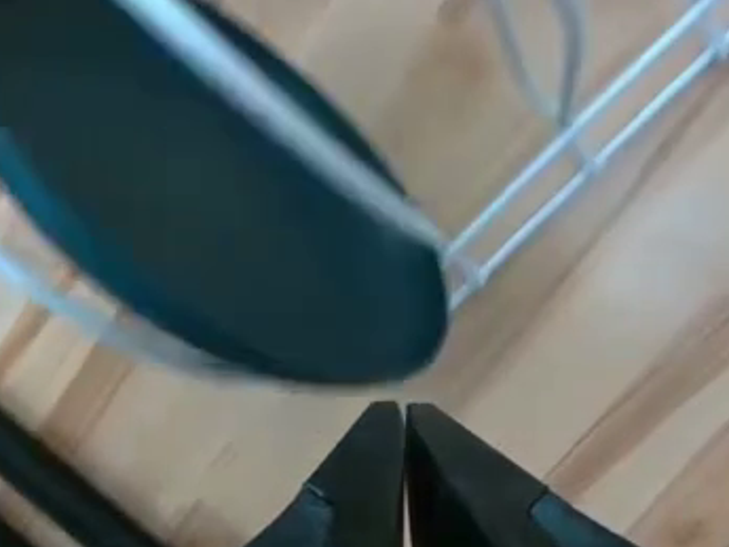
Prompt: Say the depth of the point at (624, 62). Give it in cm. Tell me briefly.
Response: Along the camera's viewing axis, the point at (624, 62) is 30.3 centimetres out.

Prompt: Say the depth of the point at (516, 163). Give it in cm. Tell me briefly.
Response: Along the camera's viewing axis, the point at (516, 163) is 31.3 centimetres out.

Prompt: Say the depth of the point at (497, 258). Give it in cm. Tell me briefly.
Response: Along the camera's viewing axis, the point at (497, 258) is 31.8 centimetres out.

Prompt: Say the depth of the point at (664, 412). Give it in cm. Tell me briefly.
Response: Along the camera's viewing axis, the point at (664, 412) is 31.3 centimetres out.

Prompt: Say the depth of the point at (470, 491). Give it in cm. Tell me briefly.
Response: Along the camera's viewing axis, the point at (470, 491) is 7.3 centimetres out.

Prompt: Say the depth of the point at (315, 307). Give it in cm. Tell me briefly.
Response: Along the camera's viewing axis, the point at (315, 307) is 19.8 centimetres out.

